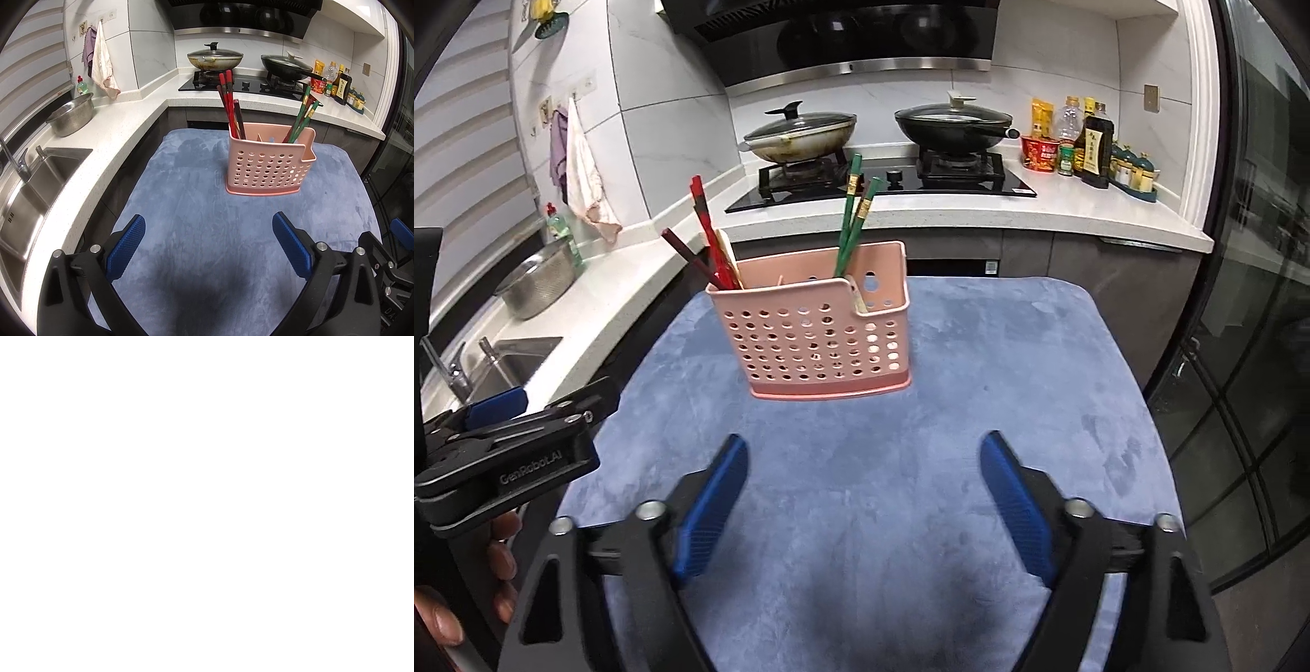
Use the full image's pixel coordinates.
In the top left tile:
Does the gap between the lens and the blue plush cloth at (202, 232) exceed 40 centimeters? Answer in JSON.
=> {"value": false}
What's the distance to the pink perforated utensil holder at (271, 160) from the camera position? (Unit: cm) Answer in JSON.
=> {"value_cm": 27.7}
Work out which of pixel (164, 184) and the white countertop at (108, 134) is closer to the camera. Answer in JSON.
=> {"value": "pixel (164, 184)"}
